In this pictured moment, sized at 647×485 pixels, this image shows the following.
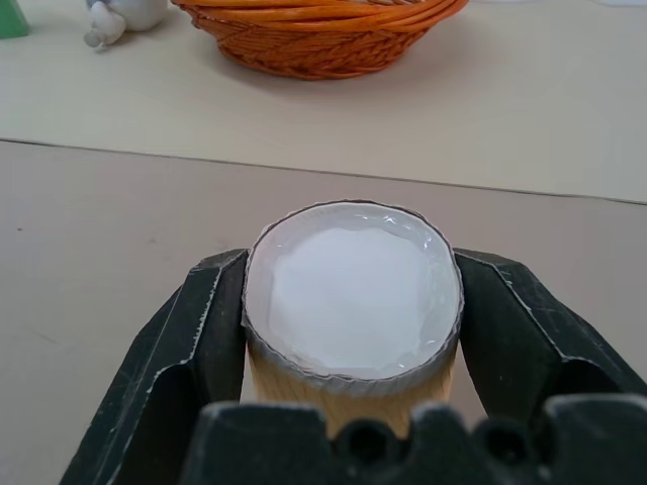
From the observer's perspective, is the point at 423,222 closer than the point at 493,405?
No

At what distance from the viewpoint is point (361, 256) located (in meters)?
0.10

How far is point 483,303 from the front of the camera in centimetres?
8.1

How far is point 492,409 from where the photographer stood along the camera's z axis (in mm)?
77

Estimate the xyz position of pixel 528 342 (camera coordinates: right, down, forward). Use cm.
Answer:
(3.4, 1.6, 6.5)

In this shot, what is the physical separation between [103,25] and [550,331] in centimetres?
45.3

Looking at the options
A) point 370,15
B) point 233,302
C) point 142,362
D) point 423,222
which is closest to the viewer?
point 142,362

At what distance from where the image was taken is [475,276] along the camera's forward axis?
0.09 metres

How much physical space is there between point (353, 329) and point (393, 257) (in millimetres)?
23

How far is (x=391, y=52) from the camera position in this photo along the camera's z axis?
0.33 metres

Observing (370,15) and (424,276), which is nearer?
(424,276)

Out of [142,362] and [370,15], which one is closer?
[142,362]

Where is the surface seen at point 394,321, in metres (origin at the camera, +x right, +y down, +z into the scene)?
(0.016, 0.017, 0.084)

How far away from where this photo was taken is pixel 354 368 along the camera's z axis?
0.08 metres

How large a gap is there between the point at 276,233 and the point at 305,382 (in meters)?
0.04

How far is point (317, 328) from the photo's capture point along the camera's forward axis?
0.273 ft

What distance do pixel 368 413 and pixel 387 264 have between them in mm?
35

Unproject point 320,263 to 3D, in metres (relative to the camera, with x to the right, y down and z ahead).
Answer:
(0.000, 0.005, 0.098)

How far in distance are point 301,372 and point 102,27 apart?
1.403ft

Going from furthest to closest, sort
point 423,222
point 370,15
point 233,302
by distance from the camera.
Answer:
point 370,15 → point 423,222 → point 233,302

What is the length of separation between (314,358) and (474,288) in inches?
1.48

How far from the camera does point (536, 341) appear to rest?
63 millimetres

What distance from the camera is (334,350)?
8.0 cm
